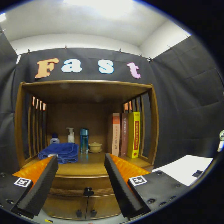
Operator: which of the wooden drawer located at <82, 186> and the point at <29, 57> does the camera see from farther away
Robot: the point at <29, 57>
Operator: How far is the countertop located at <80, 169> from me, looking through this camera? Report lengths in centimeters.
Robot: 33.8 cm
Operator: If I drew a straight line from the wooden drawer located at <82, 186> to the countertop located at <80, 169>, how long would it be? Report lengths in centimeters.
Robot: 8.7 cm
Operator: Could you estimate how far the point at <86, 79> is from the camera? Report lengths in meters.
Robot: 1.090 m
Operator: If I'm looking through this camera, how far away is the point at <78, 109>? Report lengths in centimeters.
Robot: 67.9 cm
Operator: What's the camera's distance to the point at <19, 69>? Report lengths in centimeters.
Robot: 80.7 cm
